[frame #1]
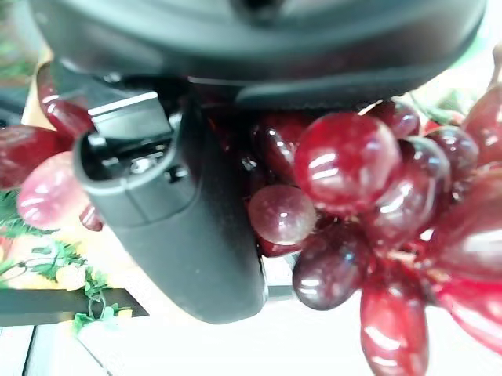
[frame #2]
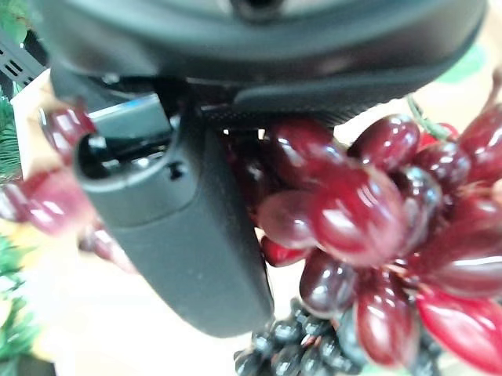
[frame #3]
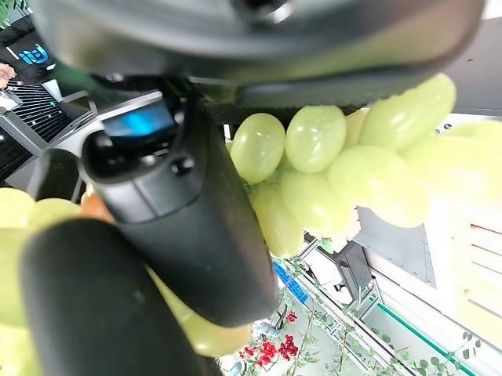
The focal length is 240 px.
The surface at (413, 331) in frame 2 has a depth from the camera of 70 mm.
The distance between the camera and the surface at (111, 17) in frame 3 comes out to 41 mm.
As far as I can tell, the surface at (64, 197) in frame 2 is 86 mm from the camera.
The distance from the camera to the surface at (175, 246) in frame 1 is 57 mm.
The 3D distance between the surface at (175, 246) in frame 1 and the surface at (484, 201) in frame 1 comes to 75 mm.
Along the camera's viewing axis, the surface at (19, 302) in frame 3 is 56 mm out.
